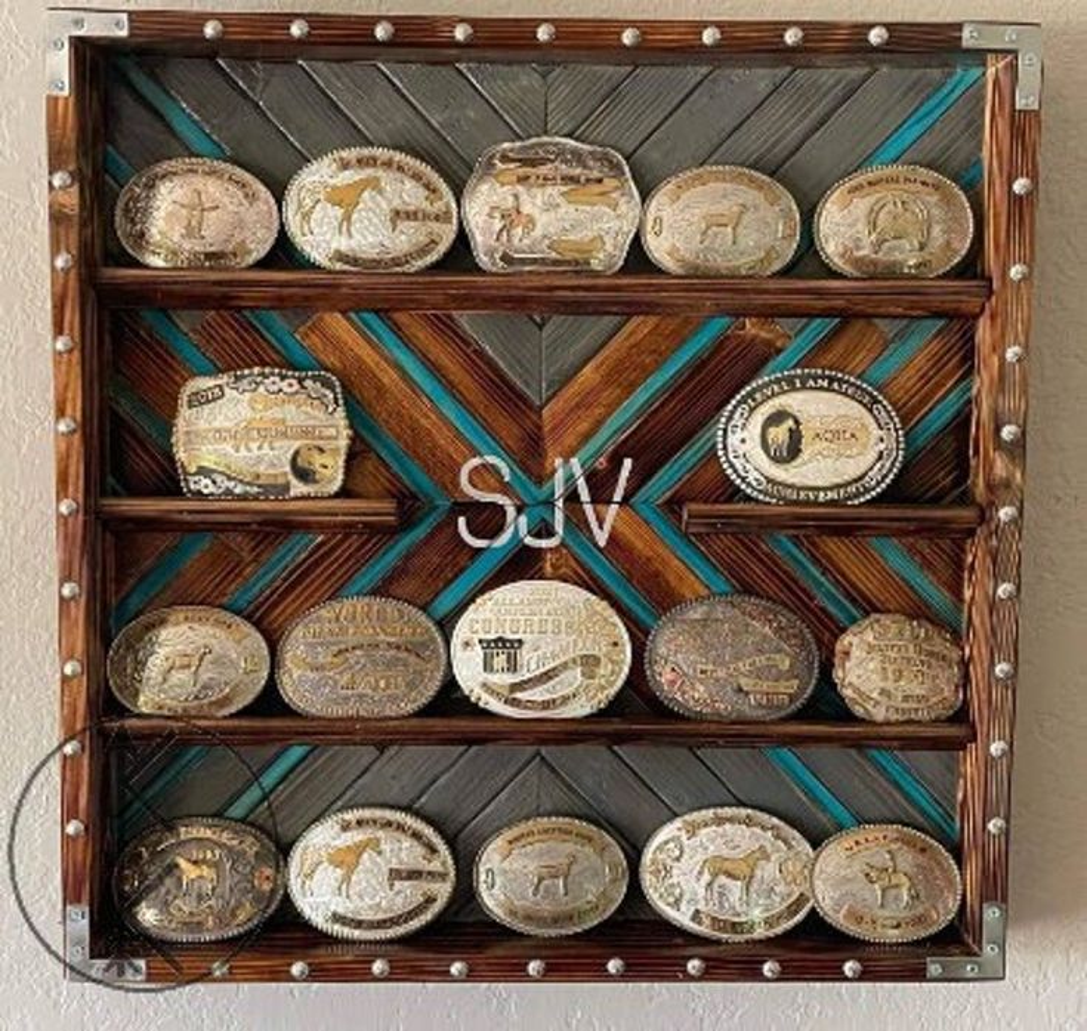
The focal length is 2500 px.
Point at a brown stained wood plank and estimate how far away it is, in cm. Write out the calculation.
Pixel: (540, 290)
Opposite edges: (96, 283), (984, 298)
Size in pixels = √((984 - 96)² + (298 - 283)²) = 888 px
Real size ≈ 55.2 cm
Depth = focal length · real size / size in pixels = 2500 · 55.2 / 888 = 155.4 cm
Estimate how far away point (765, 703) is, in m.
1.59
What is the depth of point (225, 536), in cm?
159.7
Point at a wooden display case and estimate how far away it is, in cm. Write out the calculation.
Pixel: (536, 410)
Opposite edges: (62, 477), (1016, 440)
Size in pixels = √((1016 - 62)² + (477 - 440)²) = 955 px
Real size ≈ 60.7 cm
Depth = focal length · real size / size in pixels = 2500 · 60.7 / 955 = 158.9 cm
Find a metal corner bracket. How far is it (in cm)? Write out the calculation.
Pixel: (1016, 46)
Opposite edges: (985, 22), (1040, 107)
Size in pixels = √((1040 - 985)² + (107 - 22)²) = 101 px
Real size ≈ 6.2 cm
Depth = focal length · real size / size in pixels = 2500 · 6.2 / 101 = 153.5 cm
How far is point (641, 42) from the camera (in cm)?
154.0
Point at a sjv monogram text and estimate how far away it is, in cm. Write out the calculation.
Pixel: (555, 503)
Opposite edges: (457, 516), (621, 499)
Size in pixels = √((621 - 457)² + (516 - 499)²) = 165 px
Real size ≈ 10.6 cm
Depth = focal length · real size / size in pixels = 2500 · 10.6 / 165 = 160.6 cm
